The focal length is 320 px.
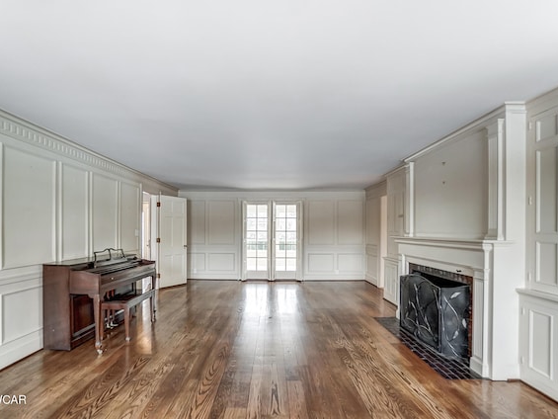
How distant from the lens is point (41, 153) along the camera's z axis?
3435 millimetres

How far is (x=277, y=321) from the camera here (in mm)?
4608

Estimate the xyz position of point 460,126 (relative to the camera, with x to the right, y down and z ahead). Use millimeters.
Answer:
(1853, -845, 3382)

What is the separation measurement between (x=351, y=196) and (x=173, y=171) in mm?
4595

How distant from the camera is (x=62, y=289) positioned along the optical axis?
3.38 metres

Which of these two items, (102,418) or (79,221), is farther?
(79,221)

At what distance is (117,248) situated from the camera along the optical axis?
5000mm

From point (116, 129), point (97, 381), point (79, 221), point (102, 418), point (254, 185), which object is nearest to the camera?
point (102, 418)

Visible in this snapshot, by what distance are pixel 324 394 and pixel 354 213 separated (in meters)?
6.11

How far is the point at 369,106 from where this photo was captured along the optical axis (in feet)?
9.07

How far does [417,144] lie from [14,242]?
4.53 metres

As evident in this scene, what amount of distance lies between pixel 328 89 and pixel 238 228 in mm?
6256

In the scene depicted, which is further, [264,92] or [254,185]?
[254,185]

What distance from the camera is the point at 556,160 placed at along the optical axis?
102 inches

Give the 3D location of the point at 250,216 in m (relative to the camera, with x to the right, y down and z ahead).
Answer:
(-0.75, 0.19, 8.31)

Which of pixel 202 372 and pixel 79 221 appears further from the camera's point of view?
pixel 79 221

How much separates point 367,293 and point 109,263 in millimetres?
4876

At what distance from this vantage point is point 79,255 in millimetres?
4069

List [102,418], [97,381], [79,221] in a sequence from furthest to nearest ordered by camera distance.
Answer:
[79,221] > [97,381] > [102,418]

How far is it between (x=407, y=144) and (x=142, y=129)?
310cm

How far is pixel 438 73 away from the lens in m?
2.20

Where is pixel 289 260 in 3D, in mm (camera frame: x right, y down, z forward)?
(267, 1309, 8359)

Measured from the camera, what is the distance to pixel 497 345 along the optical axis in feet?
9.51
